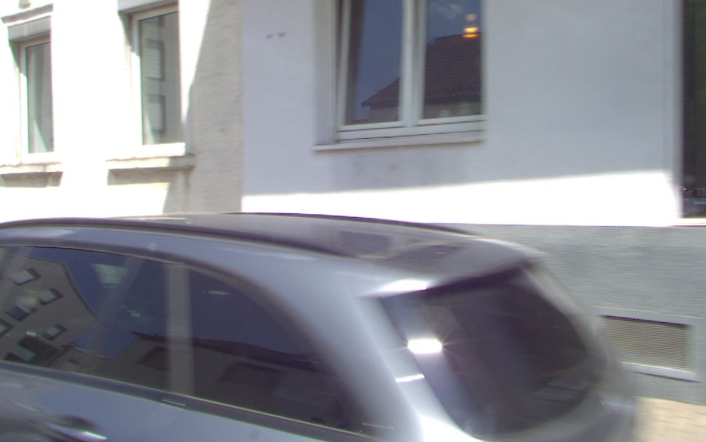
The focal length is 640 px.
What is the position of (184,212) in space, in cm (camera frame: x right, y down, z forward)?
(-183, -8, 691)

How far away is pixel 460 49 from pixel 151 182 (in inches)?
151

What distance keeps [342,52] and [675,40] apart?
2.91 metres

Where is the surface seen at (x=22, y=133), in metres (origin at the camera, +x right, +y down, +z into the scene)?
(-4.62, -1.17, 8.87)

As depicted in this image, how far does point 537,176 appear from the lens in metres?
4.73

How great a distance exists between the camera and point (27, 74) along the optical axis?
28.9ft

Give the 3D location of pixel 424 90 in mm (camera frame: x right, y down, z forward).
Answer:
(621, -1101, 5576)

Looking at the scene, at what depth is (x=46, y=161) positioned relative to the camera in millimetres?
8600

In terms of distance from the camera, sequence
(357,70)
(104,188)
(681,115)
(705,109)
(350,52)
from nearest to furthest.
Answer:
(681,115), (705,109), (350,52), (357,70), (104,188)

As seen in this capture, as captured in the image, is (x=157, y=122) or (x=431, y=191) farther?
(x=157, y=122)

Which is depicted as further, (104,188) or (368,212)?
(104,188)

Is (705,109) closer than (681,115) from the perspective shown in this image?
No

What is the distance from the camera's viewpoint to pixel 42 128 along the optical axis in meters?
9.20

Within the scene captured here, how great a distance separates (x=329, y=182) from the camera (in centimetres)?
579

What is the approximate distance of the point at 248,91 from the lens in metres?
6.28

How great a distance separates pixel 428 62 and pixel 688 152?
219 centimetres

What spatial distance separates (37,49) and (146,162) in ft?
11.3

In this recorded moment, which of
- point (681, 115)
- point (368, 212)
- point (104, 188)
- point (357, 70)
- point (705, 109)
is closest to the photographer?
point (681, 115)

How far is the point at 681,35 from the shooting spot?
13.8 ft

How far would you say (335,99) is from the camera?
5.98 m

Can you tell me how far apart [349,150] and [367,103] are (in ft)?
7.74

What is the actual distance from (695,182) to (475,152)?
1.63 meters

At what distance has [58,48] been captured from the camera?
8.07 meters
